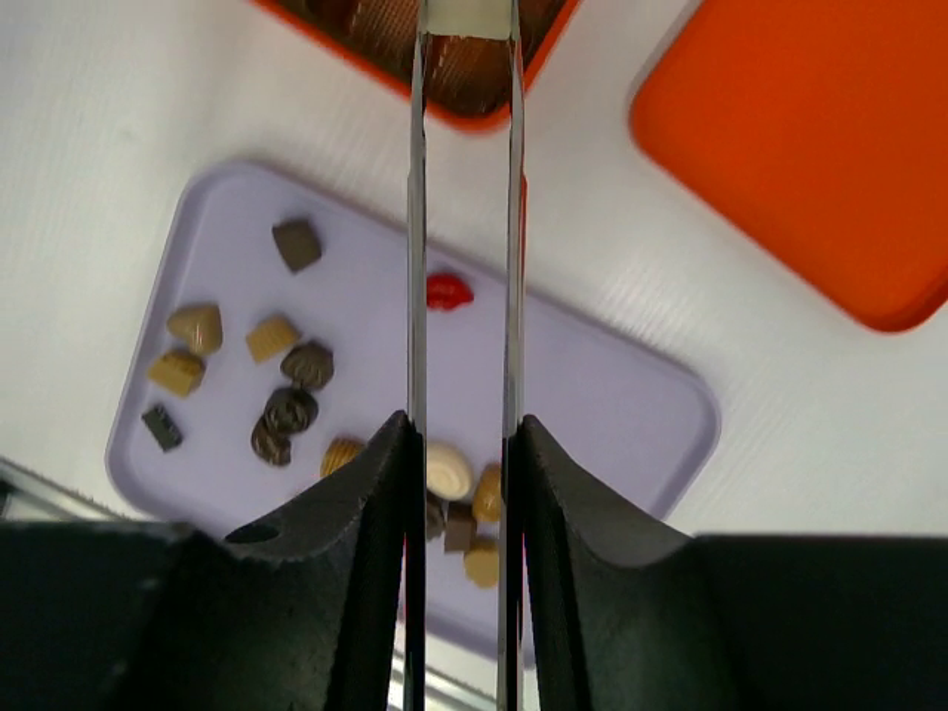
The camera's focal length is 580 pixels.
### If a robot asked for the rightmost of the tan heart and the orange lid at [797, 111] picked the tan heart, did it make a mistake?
yes

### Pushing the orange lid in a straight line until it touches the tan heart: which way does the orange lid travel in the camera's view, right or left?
left

